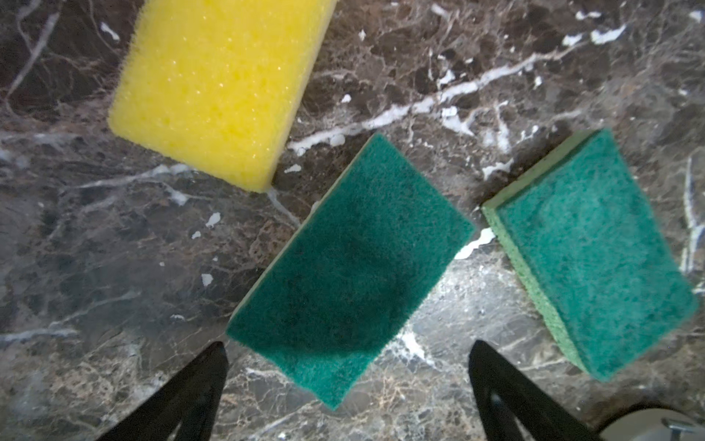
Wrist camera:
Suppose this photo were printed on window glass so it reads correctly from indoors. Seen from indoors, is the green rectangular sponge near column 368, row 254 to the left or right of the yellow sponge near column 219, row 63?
right

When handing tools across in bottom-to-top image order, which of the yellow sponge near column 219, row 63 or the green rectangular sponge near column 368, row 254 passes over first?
the green rectangular sponge

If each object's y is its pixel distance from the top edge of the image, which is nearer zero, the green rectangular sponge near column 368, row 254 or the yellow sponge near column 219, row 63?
the yellow sponge

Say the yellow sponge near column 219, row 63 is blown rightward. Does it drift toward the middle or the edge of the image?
the middle

